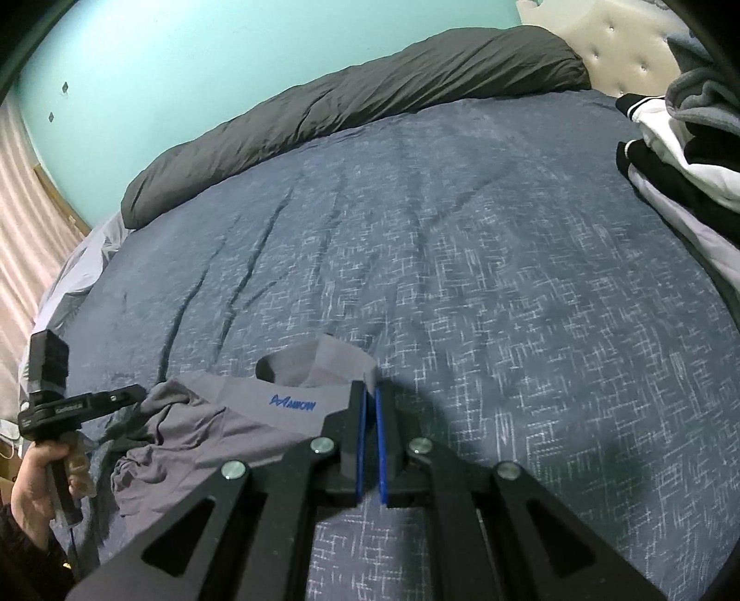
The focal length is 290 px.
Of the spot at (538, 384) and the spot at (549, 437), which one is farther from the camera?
the spot at (538, 384)
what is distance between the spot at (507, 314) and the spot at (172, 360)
roughly 35.8 cm
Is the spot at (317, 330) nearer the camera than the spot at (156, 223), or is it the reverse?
the spot at (317, 330)
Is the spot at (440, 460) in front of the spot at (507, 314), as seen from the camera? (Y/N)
Y
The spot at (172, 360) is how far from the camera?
roughly 28.6 cm
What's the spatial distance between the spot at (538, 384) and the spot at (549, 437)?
roughly 3.5 cm
